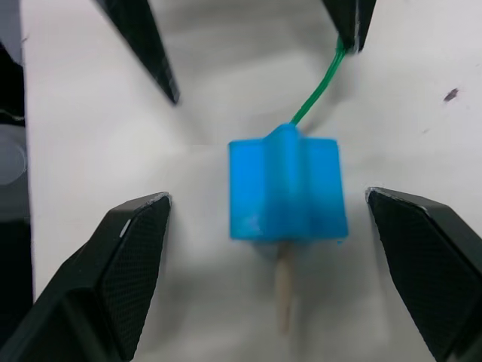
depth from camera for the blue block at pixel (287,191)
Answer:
8.1 cm
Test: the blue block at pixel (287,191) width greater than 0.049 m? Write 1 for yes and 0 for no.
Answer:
0
